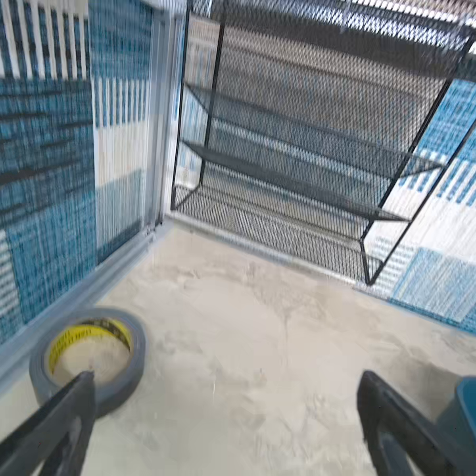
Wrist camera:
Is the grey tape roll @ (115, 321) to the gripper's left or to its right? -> Left
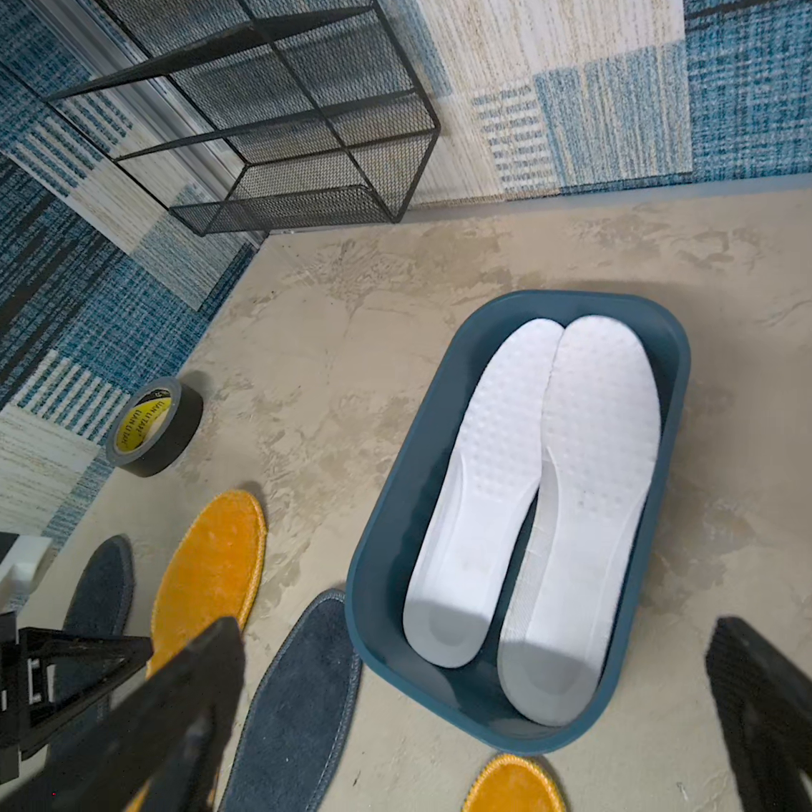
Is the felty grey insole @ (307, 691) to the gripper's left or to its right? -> Left
